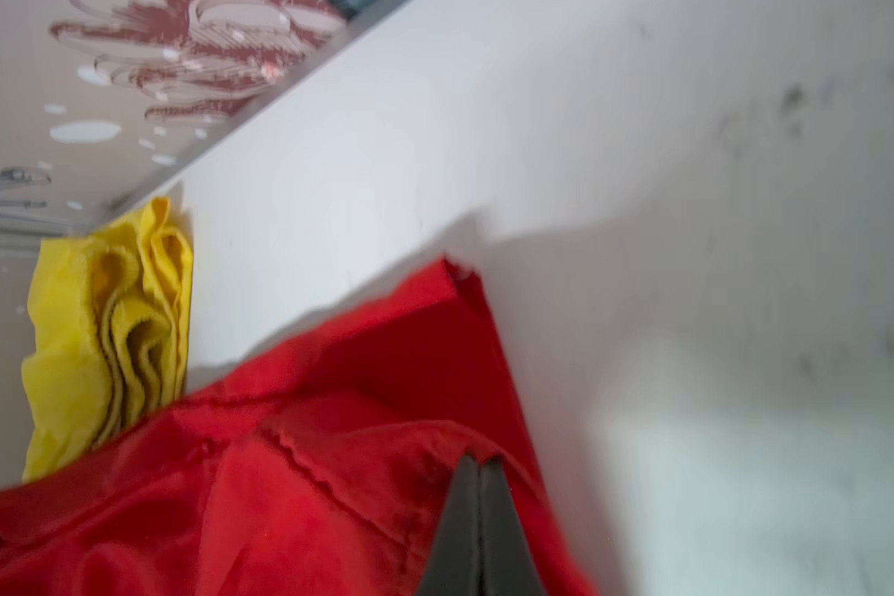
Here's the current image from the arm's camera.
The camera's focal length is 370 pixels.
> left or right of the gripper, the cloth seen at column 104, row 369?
left
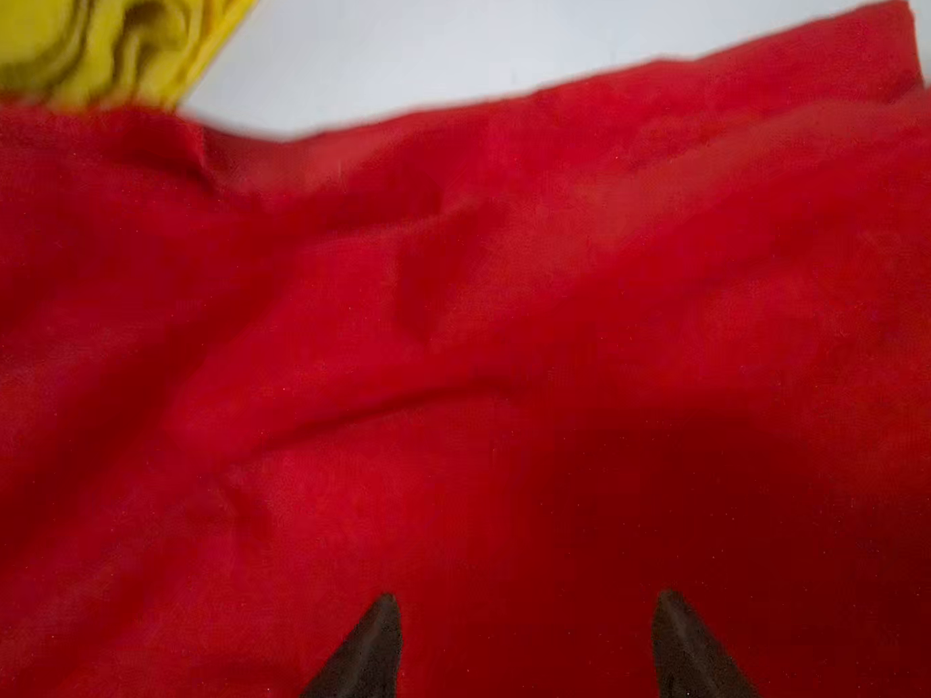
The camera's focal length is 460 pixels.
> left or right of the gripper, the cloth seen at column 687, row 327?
right
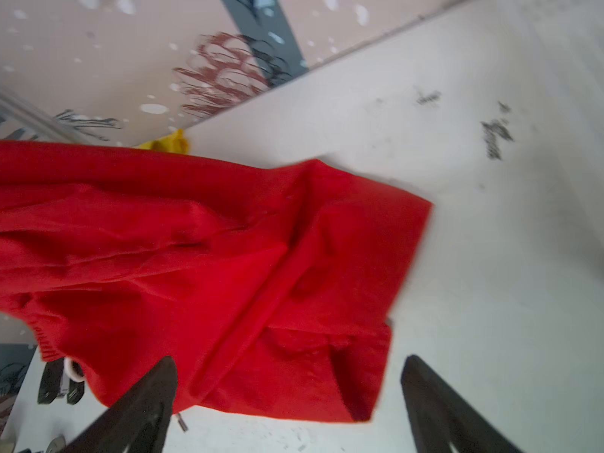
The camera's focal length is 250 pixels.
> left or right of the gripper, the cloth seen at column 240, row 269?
left
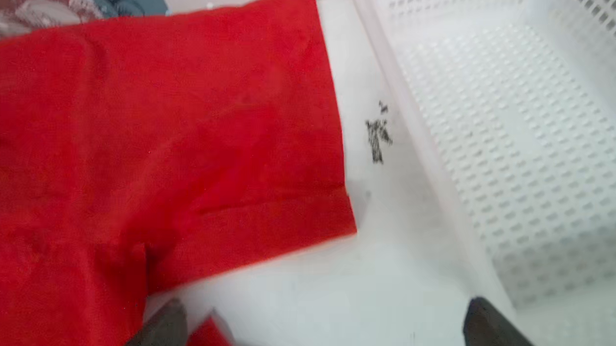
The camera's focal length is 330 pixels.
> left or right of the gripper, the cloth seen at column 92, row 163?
left
